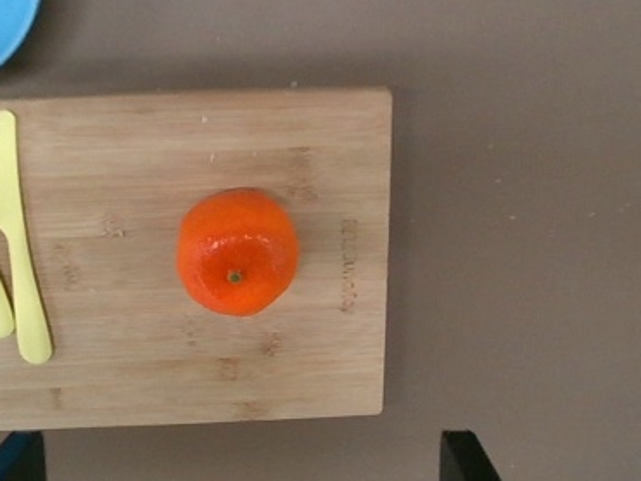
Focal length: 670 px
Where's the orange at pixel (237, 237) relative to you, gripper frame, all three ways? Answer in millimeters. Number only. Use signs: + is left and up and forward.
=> 18, 18, 216
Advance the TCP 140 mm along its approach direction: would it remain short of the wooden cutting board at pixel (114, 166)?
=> Yes
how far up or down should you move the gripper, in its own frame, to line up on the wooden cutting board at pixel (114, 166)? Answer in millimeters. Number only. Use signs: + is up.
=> 56
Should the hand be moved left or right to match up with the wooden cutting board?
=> left
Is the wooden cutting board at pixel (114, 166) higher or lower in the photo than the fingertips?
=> Higher
